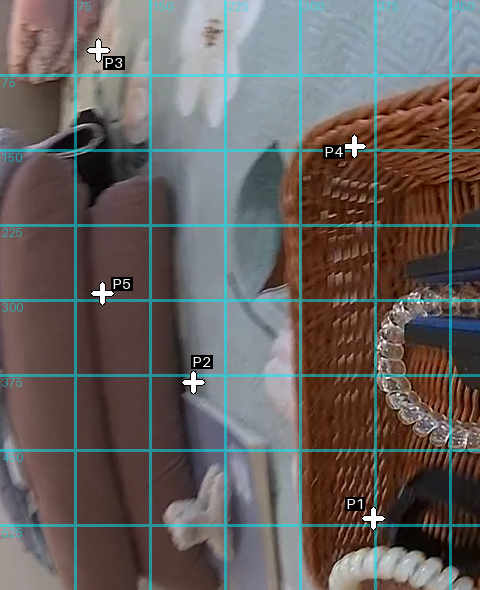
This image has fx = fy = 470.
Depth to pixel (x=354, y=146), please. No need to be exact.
21 centimeters.
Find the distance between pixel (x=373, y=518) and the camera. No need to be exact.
27 centimeters.
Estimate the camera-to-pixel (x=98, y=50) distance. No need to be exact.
98 centimeters.
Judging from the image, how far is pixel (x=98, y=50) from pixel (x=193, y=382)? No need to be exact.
85 centimeters.
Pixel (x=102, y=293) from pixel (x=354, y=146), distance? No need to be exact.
43 centimeters.
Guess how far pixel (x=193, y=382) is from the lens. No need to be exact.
57 centimeters.
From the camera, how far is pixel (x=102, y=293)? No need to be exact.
56 centimeters.
